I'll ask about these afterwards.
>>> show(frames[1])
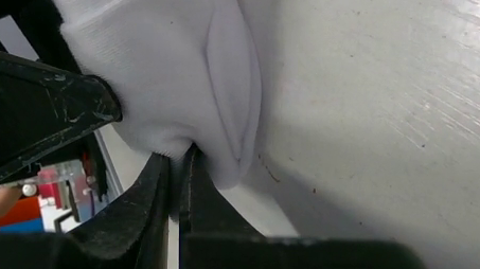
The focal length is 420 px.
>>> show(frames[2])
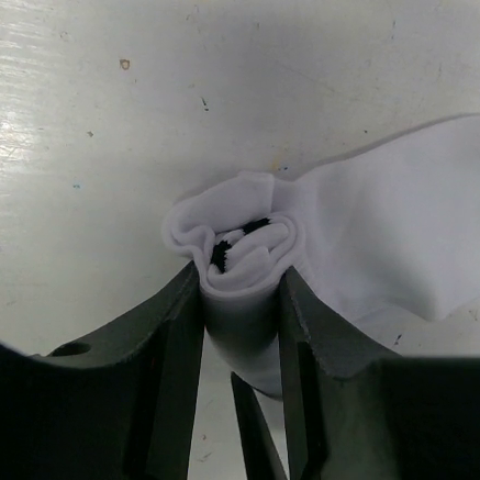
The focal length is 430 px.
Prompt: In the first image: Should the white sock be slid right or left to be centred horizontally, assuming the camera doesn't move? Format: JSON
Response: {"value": "right"}

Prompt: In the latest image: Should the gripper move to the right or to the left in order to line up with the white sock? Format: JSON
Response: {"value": "right"}

